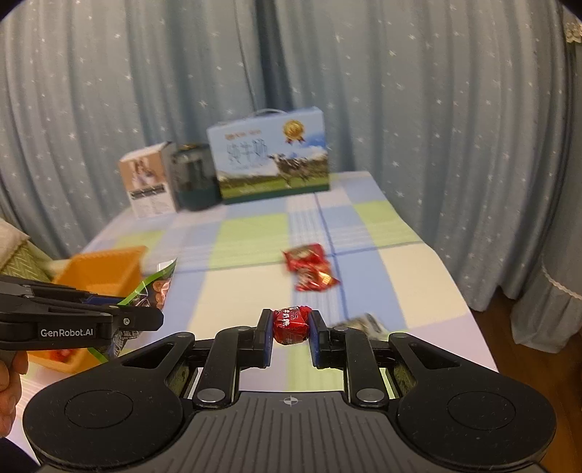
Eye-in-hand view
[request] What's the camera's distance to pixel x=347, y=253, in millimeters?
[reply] 453
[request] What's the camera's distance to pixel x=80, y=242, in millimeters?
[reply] 1027
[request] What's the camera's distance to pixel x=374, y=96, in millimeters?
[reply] 701
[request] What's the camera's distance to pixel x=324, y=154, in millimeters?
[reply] 616
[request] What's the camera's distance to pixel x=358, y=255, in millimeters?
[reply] 441
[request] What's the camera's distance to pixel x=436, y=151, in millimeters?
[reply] 823
